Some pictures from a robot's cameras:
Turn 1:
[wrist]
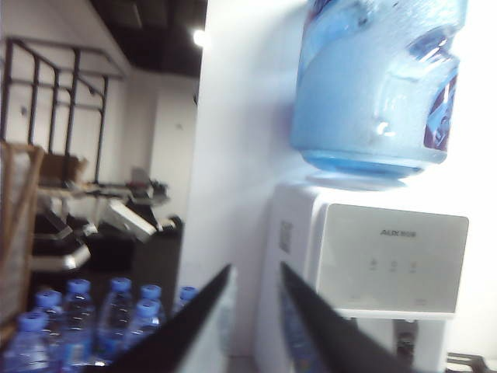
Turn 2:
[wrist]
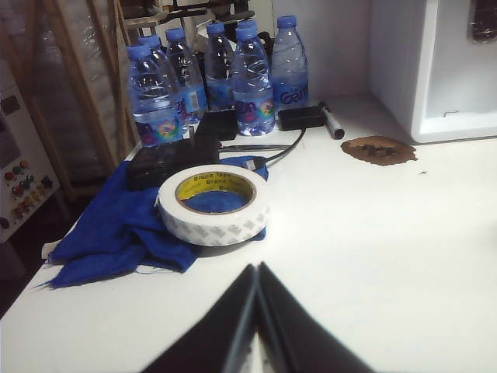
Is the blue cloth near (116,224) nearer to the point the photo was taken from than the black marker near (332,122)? yep
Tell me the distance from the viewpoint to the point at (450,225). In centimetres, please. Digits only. 35.1
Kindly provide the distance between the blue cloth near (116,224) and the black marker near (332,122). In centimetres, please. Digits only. 35.8
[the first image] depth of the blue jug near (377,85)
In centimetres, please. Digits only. 48.8
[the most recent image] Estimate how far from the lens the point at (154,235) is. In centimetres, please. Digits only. 35.5
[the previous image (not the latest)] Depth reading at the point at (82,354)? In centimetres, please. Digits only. 65.4
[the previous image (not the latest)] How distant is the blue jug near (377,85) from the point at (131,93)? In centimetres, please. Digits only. 482.3
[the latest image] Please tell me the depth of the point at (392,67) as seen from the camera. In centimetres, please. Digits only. 54.5
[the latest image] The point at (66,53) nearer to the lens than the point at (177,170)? nope
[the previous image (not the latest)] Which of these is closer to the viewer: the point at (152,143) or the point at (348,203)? point at (348,203)
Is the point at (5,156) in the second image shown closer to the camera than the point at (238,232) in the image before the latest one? nope
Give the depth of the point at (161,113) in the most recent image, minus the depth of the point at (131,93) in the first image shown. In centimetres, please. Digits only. -427.2
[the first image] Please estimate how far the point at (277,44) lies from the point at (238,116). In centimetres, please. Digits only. 16.2
